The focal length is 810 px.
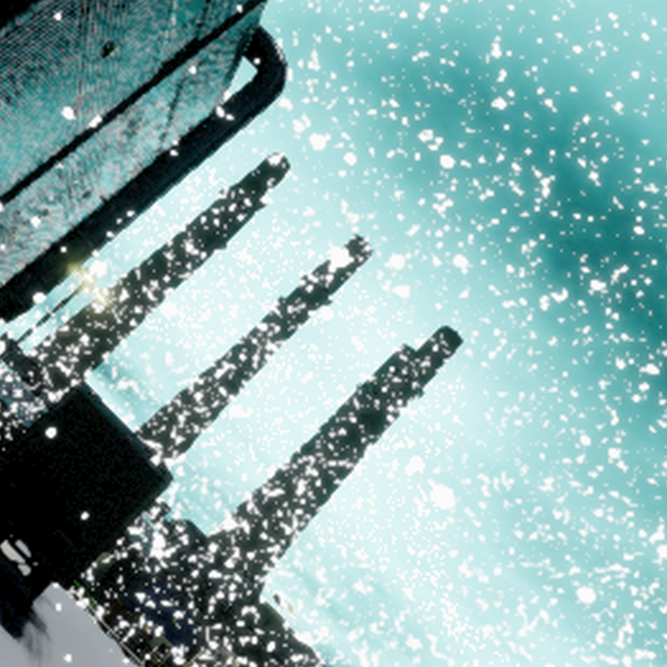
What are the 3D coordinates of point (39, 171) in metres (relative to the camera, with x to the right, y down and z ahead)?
(-7.15, -3.95, 18.59)

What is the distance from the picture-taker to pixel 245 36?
2360 cm

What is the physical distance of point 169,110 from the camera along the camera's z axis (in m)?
24.3

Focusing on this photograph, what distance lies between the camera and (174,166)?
22797 mm

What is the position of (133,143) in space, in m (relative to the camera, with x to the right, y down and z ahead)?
(-6.08, -5.76, 23.58)

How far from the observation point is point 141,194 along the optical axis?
877 inches

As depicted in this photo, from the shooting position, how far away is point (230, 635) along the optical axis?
65.3 metres

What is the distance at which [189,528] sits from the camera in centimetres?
6588

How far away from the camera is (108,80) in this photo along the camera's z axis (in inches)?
700

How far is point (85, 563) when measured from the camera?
1473 cm

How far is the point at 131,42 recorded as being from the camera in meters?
17.1
